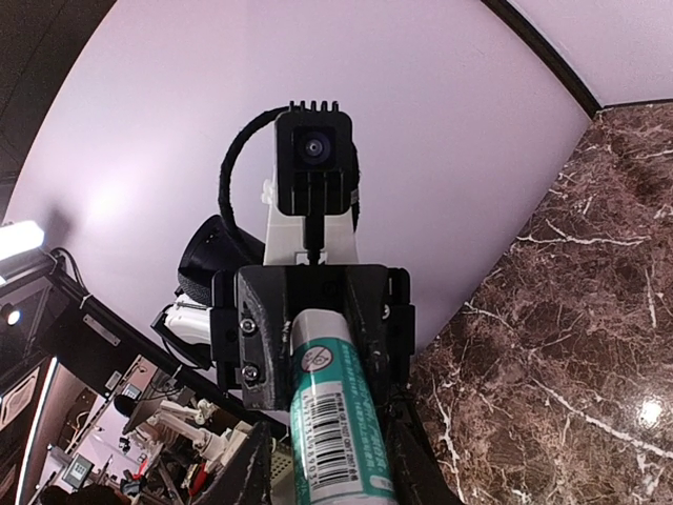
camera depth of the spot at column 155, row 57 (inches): 22.1
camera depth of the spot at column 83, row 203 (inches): 24.4
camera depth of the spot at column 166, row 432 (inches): 107.1
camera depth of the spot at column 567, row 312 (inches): 16.3
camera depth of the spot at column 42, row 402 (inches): 121.2
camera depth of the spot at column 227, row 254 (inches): 9.5
